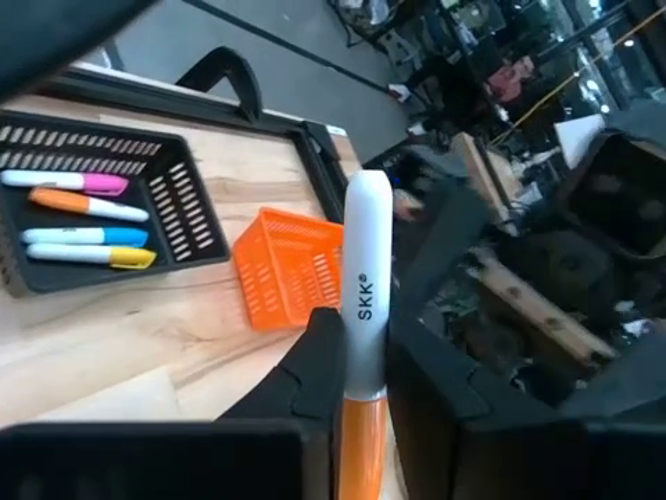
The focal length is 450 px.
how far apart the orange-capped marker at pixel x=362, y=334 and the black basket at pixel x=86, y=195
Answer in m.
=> My estimate is 0.311 metres.
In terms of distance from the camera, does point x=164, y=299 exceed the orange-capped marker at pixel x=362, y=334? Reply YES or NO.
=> YES
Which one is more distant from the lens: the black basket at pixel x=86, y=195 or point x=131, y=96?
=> Farther: point x=131, y=96
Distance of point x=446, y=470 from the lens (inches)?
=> It's 2.6 inches away.
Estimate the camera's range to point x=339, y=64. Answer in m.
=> 3.454 metres from the camera.
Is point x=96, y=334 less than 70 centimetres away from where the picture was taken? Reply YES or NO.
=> YES
